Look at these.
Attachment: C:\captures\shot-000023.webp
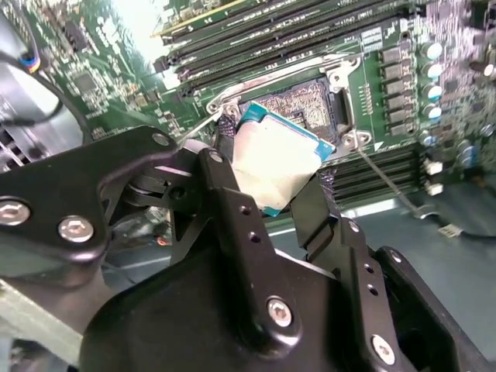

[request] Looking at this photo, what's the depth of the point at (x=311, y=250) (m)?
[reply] 0.125 m.
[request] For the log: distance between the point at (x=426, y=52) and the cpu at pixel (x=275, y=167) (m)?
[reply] 0.119 m.
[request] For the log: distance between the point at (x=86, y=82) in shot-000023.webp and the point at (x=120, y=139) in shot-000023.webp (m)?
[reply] 0.141 m.
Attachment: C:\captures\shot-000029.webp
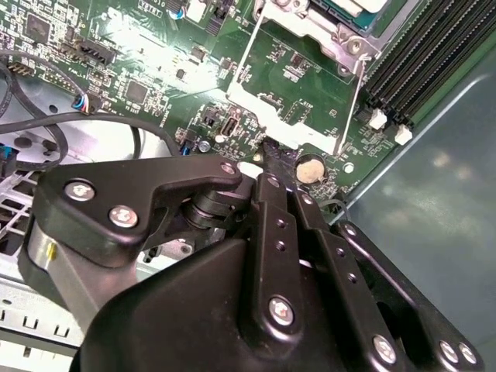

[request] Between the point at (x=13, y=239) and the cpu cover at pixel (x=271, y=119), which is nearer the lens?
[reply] The cpu cover at pixel (x=271, y=119).
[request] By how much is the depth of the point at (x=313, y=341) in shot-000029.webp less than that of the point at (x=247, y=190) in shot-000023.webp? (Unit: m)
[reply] 0.087 m.
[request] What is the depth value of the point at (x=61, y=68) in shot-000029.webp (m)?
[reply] 0.178 m.
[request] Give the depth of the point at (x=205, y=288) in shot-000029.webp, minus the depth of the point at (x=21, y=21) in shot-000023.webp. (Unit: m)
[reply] -0.116 m.
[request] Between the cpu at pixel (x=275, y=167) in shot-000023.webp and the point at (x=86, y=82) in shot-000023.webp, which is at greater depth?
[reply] The point at (x=86, y=82) in shot-000023.webp.
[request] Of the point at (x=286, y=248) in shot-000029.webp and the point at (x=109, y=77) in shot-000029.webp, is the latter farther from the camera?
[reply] Yes.
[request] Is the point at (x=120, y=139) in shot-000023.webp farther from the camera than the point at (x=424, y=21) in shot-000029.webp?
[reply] No.
